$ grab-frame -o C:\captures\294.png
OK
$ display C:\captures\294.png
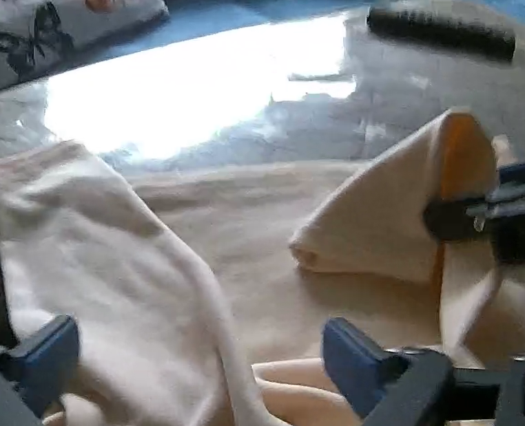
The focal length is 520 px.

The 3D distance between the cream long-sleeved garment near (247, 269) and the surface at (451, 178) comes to 11.1 centimetres.
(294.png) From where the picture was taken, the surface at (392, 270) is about 23.8 centimetres away.
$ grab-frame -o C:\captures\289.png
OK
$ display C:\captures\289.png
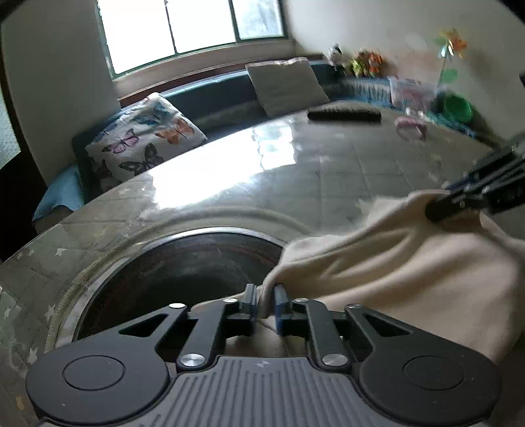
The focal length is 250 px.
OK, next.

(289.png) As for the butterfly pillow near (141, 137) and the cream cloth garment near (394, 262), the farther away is the butterfly pillow.
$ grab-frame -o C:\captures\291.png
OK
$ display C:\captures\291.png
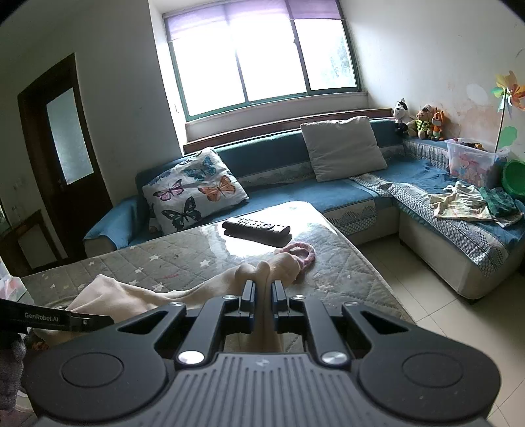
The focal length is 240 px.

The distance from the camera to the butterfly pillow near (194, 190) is 152.5 centimetres.
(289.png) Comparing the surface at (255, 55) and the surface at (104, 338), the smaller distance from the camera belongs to the surface at (104, 338).
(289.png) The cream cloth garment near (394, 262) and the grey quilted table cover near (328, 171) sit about 17.2 centimetres from each other.
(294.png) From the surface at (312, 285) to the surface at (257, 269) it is 2.9 centimetres.
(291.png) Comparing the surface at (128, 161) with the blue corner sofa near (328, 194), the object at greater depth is the surface at (128, 161).
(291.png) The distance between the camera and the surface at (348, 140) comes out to 169.0 centimetres.
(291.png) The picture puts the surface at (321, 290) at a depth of 31.8 centimetres.
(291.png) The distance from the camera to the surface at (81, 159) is 199.7 centimetres.
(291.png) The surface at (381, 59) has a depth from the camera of 180.8 centimetres.
